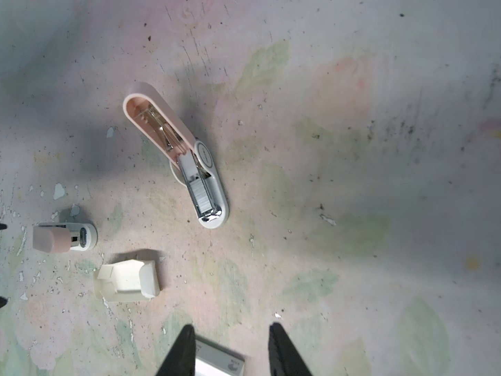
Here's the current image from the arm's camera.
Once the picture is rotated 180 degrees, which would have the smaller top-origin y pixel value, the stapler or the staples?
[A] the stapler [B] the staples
B
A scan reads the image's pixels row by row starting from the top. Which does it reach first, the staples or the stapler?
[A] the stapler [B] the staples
A
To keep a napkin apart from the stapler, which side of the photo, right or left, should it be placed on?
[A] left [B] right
B
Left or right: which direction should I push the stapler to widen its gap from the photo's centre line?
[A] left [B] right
A
